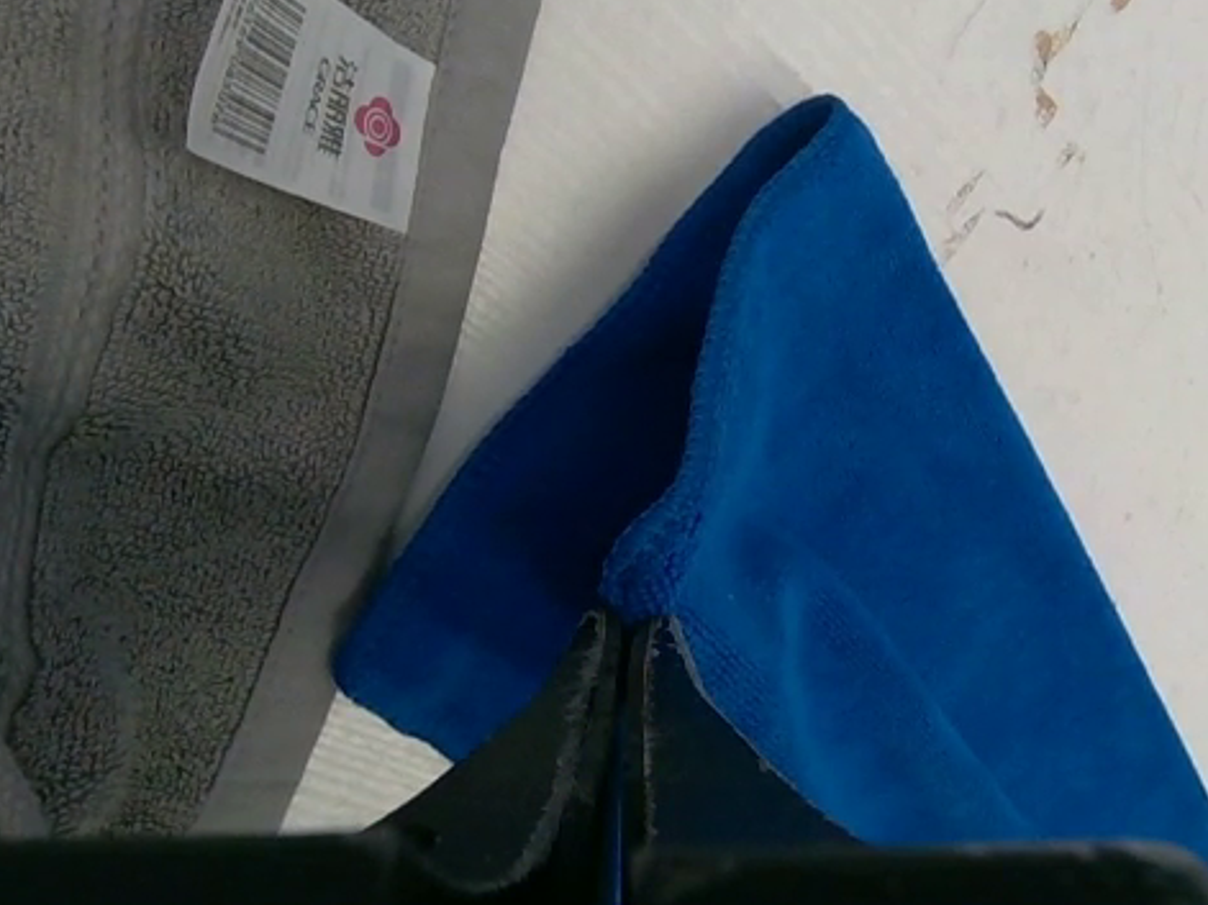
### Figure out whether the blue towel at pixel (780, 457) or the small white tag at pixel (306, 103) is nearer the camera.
The small white tag

